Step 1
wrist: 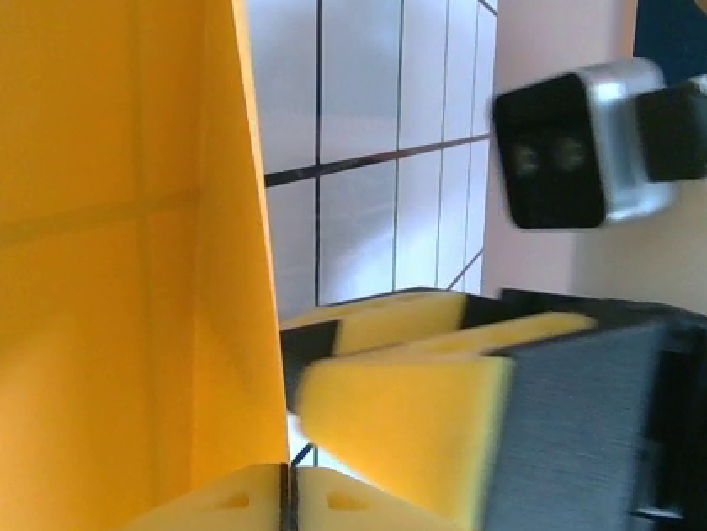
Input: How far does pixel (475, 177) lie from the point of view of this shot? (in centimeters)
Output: Approximately 54.5cm
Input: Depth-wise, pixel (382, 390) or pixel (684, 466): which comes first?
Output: Pixel (382, 390)
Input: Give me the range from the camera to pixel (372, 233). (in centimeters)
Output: Approximately 29.7cm
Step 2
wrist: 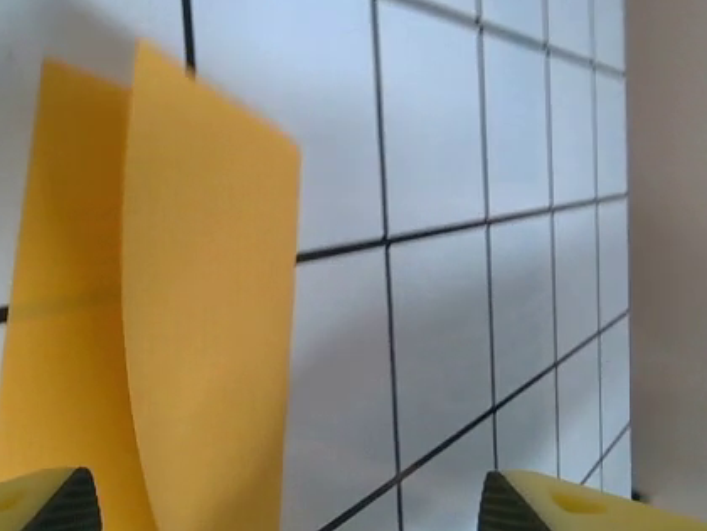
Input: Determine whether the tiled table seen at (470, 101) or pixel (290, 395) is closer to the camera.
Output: Pixel (290, 395)
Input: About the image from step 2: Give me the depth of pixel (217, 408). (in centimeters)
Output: Approximately 19.2cm
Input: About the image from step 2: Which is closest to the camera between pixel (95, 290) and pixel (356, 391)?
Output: Pixel (95, 290)
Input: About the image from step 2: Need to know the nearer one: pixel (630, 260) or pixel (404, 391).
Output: Pixel (404, 391)
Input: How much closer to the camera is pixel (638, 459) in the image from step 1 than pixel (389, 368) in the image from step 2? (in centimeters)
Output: 13.6cm
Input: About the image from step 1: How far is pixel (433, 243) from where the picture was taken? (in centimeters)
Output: Approximately 41.7cm
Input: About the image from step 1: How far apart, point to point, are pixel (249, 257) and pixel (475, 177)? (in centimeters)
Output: Approximately 42.7cm
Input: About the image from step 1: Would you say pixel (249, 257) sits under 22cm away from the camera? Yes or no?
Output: Yes
